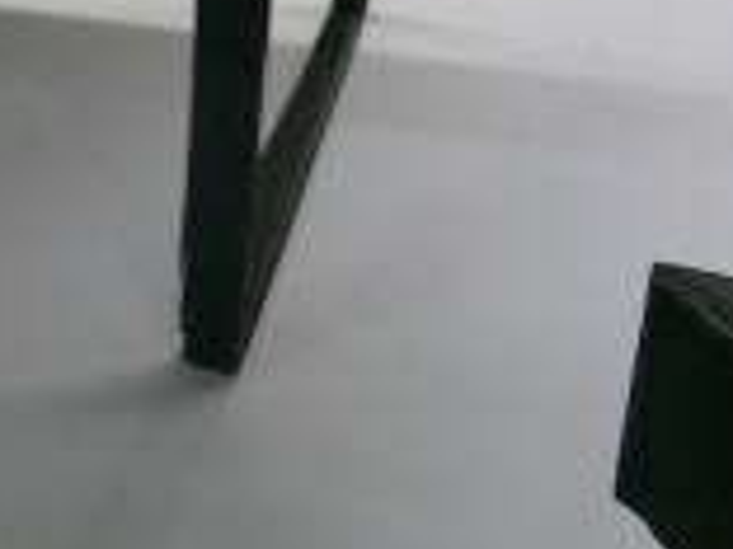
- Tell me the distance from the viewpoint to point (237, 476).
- 203 millimetres.
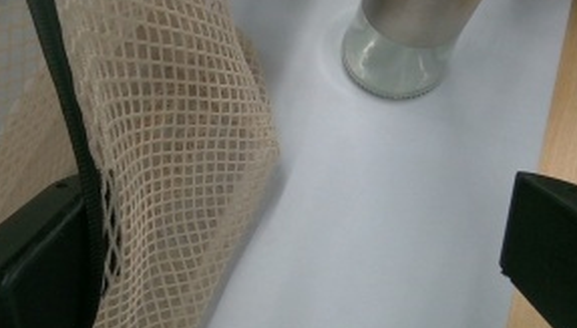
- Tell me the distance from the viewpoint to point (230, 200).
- 228 millimetres.
